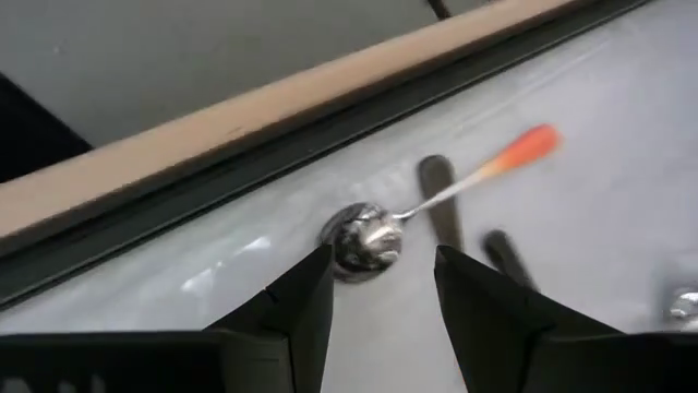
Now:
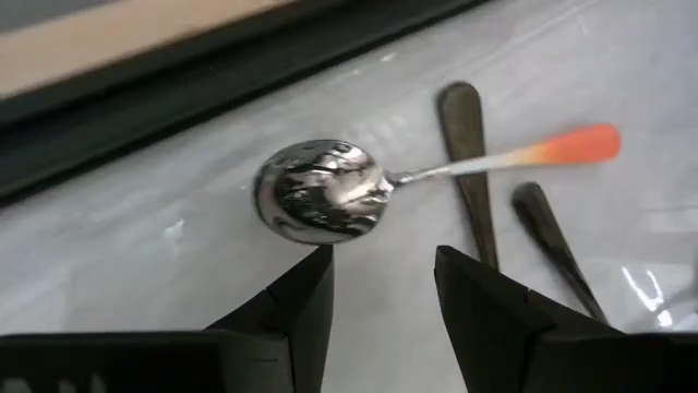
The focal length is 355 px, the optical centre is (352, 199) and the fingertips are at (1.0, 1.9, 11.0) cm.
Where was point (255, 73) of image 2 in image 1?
[281, 160]
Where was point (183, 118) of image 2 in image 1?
[238, 191]
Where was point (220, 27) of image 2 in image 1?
[256, 132]
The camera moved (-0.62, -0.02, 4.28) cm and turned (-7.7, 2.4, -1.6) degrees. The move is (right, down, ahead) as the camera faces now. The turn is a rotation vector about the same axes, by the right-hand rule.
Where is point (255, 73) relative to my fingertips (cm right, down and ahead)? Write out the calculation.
Same point in image 1: (281, 160)
Lens distortion: small
With the camera's turn undone = (281, 160) rotated by (7.7, -2.4, 1.6) degrees = (265, 108)
Parallax in y = 108 - 73 = 35 px
Pixels from centre = 108 - 199 = -91 px
Depth = (focal length * move down - pixels from centre * move ahead) / parallax = (355 * (-0.02) - (-91) * 4.28) / 35 = (-7.1 - (-389.48)) / 35 = 382.38 / 35 = 10.9 cm
Right of the camera = (x - centre x) * depth / focal length = (255 - 352) * 10.9 / 355 = -3.0 cm
Down from the camera = (y - centre y) * depth / focal length = (73 - 199) * 10.9 / 355 = -3.9 cm
Offset = (right, down, depth) - fingertips = (-3.0, -3.9, 10.9) - (1.0, 1.9, 11.0) = (-4.0, -5.8, -0.1) cm
Between the fingers? no
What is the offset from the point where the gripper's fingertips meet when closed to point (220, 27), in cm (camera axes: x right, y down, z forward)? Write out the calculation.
Same point in image 1: (256, 132)
Lens distortion: small
With the camera's turn undone = (256, 132) rotated by (7.7, -2.4, 1.6) degrees = (239, 77)
Parallax in y = 77 - 27 = 50 px
Pixels from centre = 77 - 199 = -122 px
Depth = (focal length * move down - pixels from centre * move ahead) / parallax = (355 * (-0.02) - (-122) * 4.28) / 50 = (-7.1 - (-522.16)) / 50 = 515.06 / 50 = 10.3 cm
Right of the camera = (x - centre x) * depth / focal length = (220 - 352) * 10.3 / 355 = -3.8 cm
Down from the camera = (y - centre y) * depth / focal length = (27 - 199) * 10.3 / 355 = -5.0 cm
Offset = (right, down, depth) - fingertips = (-3.8, -5.0, 10.3) - (1.0, 1.9, 11.0) = (-4.8, -6.9, -0.7) cm
Between the fingers? no
